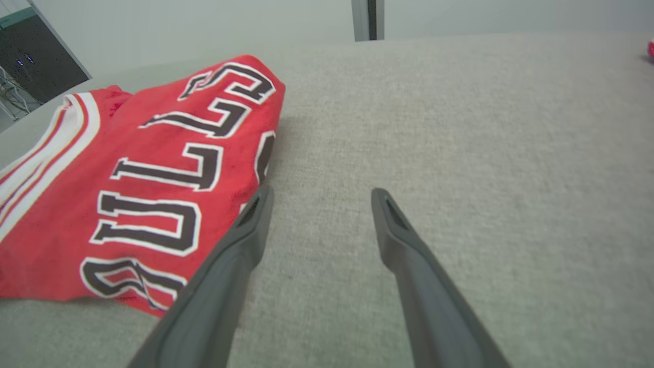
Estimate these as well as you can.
> Along the viewing direction, how far away is the surface at (531, 85)?
Approximately 189 millimeters
> Estimate the distance between the camera and the surface at (462, 251).
Approximately 113 millimeters
> For this image, is the surface at (333, 58) less than 100 millimeters away from the camera? True or false?
False
> Camera distance of the surface at (344, 81)?
Approximately 235 millimeters
